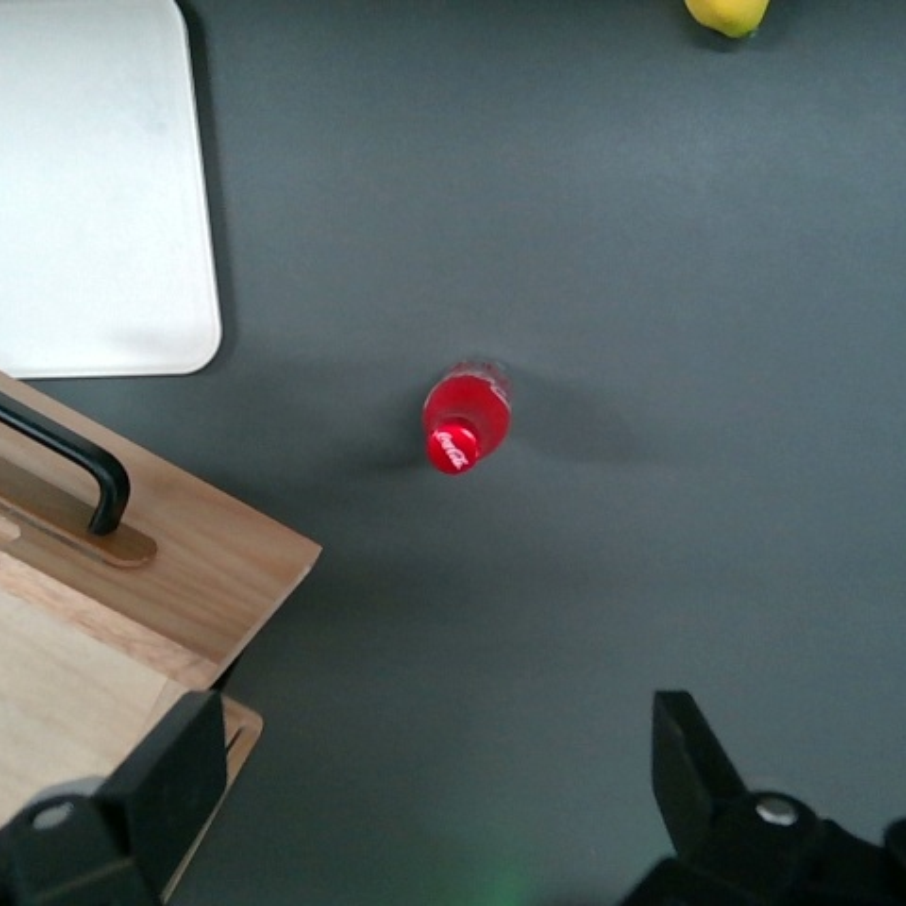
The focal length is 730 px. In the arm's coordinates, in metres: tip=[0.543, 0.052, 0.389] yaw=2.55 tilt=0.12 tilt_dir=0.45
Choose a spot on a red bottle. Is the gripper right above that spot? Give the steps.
Red bottle: at (465, 418)
Going straight down, the gripper lands at: (486, 450)
Gap right in the picture: about -0.012 m
Gap up in the picture: about 0.016 m
Picture right, in the arm's axes = (cos(yaw), sin(yaw)) = (cos(2.55), sin(2.55)) = (-0.830, 0.558)
Picture up, in the arm's axes = (-sin(yaw), cos(yaw)) = (-0.558, -0.830)
Move = gap right * picture right + gap up * picture up = -0.012 * (-0.830, 0.558) + 0.016 * (-0.558, -0.830) = (0.001, -0.020) m
New position = tip + move = (0.543, 0.052) + (0.001, -0.020) = (0.544, 0.032) m
Length of the move = sqrt(0.001^2 + (-0.020)^2) = 0.02002 m
Lined up (within 0.02 m)? 0.02002 >= 0.02, so no
